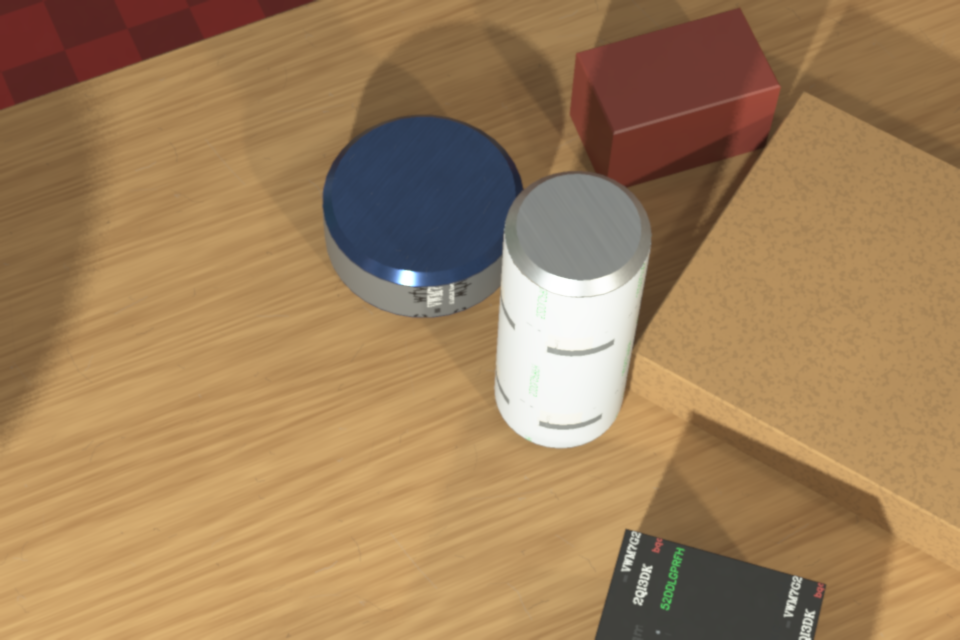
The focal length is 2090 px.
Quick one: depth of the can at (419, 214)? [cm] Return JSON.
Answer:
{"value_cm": 86.7}
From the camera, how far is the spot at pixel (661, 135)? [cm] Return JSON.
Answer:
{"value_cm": 88.8}
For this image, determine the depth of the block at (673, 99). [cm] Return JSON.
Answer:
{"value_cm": 88.2}
